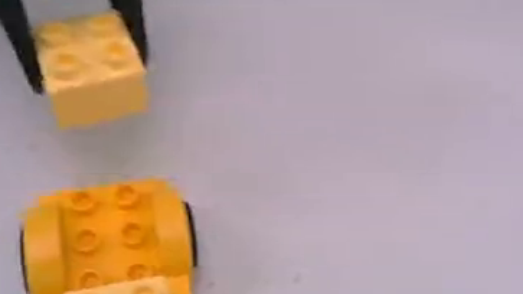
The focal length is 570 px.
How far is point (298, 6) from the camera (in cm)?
32.7
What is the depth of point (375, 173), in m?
0.27
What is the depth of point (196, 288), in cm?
22.0
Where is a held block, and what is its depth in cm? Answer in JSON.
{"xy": [91, 72], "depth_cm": 18.3}
